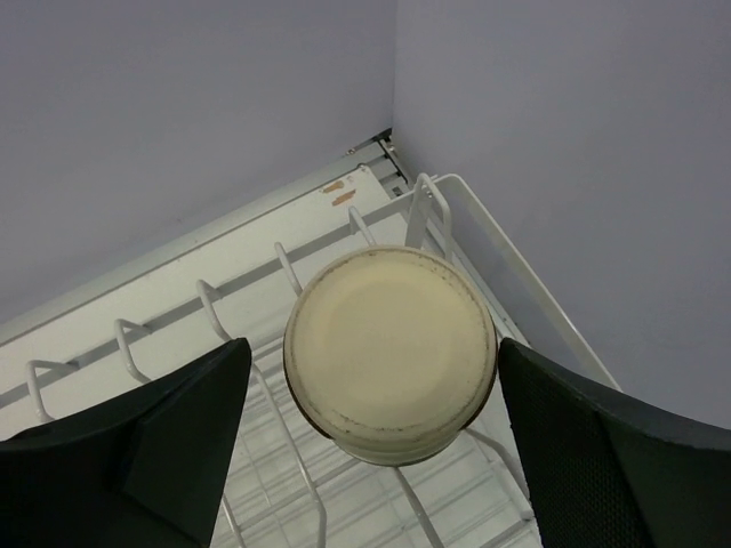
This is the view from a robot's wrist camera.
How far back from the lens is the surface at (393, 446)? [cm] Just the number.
12.6
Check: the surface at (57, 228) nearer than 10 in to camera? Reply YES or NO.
NO
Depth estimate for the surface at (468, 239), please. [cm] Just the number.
49.1
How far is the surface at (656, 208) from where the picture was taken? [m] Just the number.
0.251
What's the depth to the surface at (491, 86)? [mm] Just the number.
331
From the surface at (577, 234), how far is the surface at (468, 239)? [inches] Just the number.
6.7
